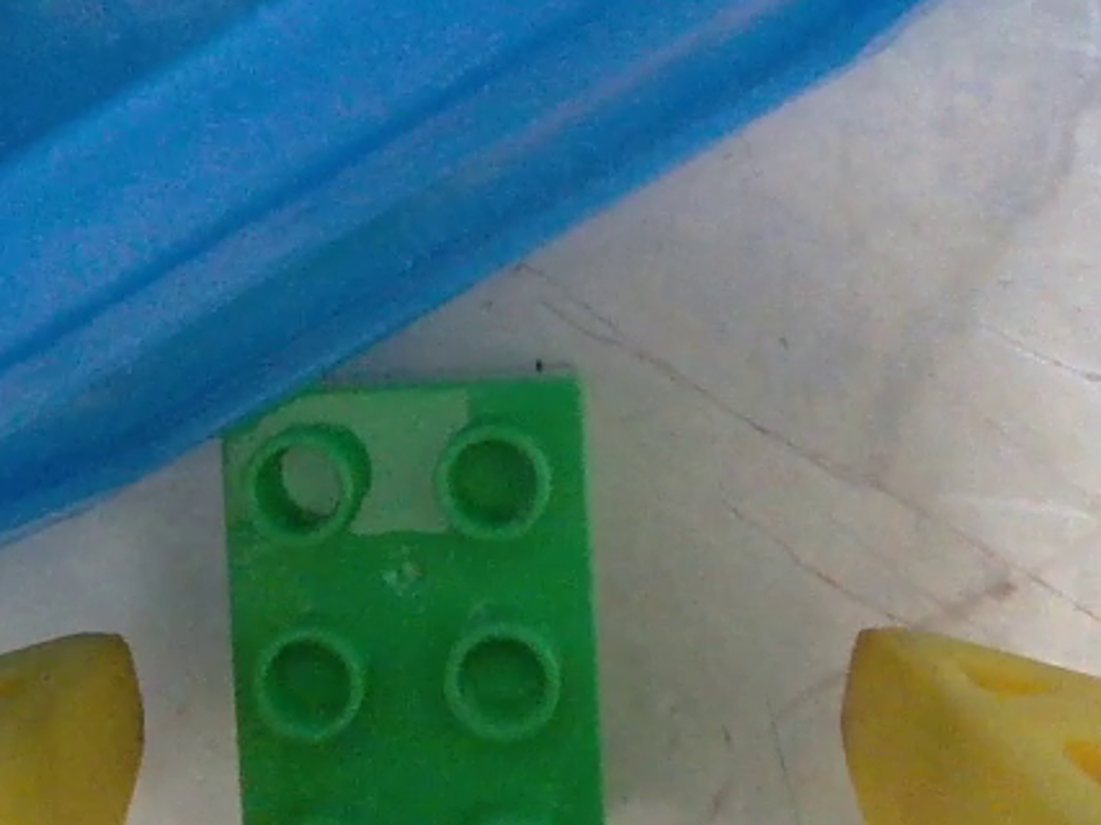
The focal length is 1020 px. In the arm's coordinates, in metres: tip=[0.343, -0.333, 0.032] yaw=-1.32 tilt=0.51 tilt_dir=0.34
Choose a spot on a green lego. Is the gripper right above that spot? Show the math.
Green lego: at (406, 522)
Spot straight below the gripper: (489, 687)
Error right in the image ≈ -0.007 m
Error up in the image ≈ 0.016 m
Image right, in the arm's axes = (cos(yaw), sin(yaw)) = (cos(-1.32), sin(-1.32)) = (0.248, -0.969)
Image up, in the arm's axes = (-sin(yaw), cos(yaw)) = (0.969, 0.248)
Move = error right × image right + error up × image up = -0.007 × (0.248, -0.969) + 0.016 × (0.969, 0.248) = (0.014, 0.011) m
New position = tip + move = (0.343, -0.333) + (0.014, 0.011) = (0.357, -0.322) m
Distance to move = √(0.014² + 0.011²) = 0.018 m
Lined up (within 0.02 m)? 0.018 < 0.02, so yes
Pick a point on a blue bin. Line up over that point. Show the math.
Blue bin: at (114, 68)
Spot straight below the gripper: (489, 687)
Error right in the image ≈ -0.039 m
Error up in the image ≈ 0.061 m
Image right, in the arm's axes = (cos(yaw), sin(yaw)) = (cos(-1.32), sin(-1.32)) = (0.248, -0.969)
Image up, in the arm's axes = (-sin(yaw), cos(yaw)) = (0.969, 0.248)
Move = error right × image right + error up × image up = -0.039 × (0.248, -0.969) + 0.061 × (0.969, 0.248) = (0.049, 0.053) m
New position = tip + move = (0.343, -0.333) + (0.049, 0.053) = (0.392, -0.280) m
Distance to move = √(0.049² + 0.053²) = 0.072 m
Lined up to begin with (within 0.02 m)? 0.072 ≥ 0.02, so no
